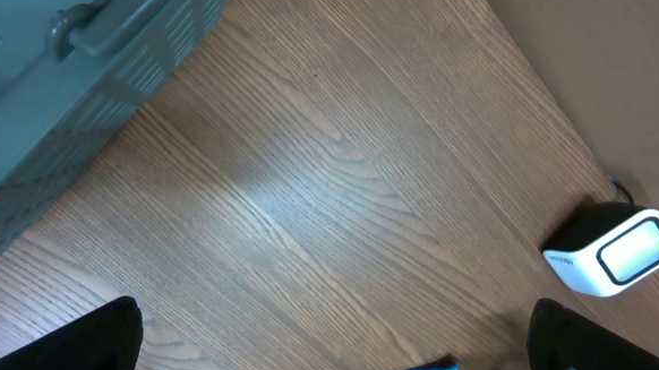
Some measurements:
how far to the grey bin @ (65, 74) from the fingertips

Something like 15.9 centimeters.

